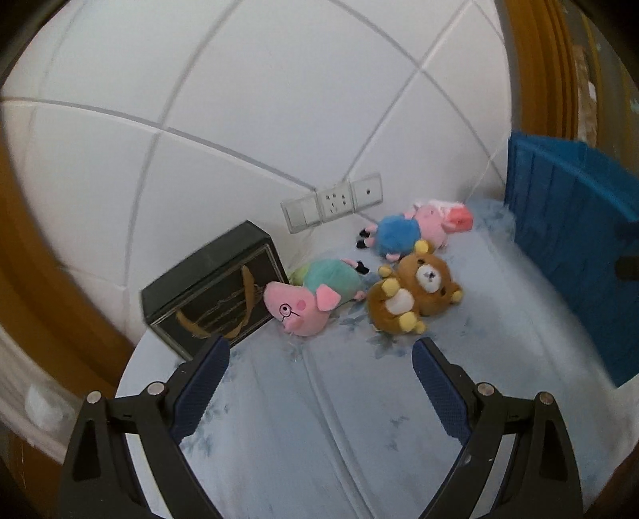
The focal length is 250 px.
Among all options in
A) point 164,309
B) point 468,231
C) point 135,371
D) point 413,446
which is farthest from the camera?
point 468,231

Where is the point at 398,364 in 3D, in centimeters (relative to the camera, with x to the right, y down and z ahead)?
(13.9, 16.7, 38.5)

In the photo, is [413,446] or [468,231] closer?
[413,446]

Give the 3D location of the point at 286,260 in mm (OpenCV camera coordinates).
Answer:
(-80, -18, 633)

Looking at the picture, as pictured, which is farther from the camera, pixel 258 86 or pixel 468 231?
pixel 468 231

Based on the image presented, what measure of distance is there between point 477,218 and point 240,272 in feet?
2.243

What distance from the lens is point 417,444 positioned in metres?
0.273

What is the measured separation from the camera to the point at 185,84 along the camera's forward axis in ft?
1.071

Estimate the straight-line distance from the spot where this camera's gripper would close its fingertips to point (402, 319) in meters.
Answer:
0.284

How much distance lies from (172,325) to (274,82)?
0.503 m

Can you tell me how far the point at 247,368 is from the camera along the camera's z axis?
1.436 ft

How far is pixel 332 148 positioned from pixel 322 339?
0.410 metres

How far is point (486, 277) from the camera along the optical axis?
0.469 metres

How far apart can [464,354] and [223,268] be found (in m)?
0.448

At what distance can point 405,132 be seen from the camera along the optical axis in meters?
0.528

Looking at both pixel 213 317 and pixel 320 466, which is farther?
pixel 213 317

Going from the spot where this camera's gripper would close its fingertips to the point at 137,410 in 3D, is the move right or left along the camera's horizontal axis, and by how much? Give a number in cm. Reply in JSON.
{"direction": "left", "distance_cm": 5.9}

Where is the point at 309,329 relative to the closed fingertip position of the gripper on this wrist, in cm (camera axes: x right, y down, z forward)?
(-1.6, 8.2, 32.0)

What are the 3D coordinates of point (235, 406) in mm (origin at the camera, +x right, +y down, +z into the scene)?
(-149, 253, 378)

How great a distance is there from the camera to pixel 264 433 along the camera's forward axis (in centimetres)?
33.3

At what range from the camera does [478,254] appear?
1.736 feet

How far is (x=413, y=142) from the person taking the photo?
549mm

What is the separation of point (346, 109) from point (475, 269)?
471mm

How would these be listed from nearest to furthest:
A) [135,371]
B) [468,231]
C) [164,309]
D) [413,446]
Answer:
1. [413,446]
2. [164,309]
3. [135,371]
4. [468,231]

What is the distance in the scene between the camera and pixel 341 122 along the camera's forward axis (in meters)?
0.479

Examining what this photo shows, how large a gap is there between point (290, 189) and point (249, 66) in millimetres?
295

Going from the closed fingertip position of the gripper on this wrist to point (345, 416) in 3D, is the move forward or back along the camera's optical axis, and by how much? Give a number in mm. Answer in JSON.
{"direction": "forward", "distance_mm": 206}
